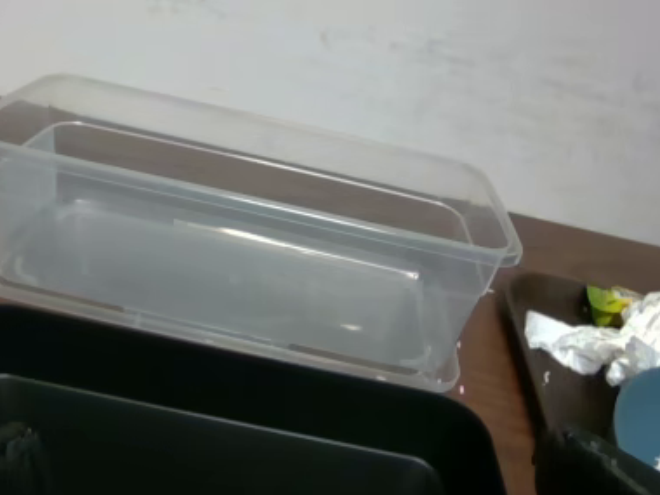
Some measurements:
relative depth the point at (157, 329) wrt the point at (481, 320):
-9.8 cm.
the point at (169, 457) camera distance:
26.7 cm.
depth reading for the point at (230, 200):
29.3 cm.
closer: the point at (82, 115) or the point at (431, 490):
The point at (431, 490).
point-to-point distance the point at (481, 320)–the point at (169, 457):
26.1 cm.
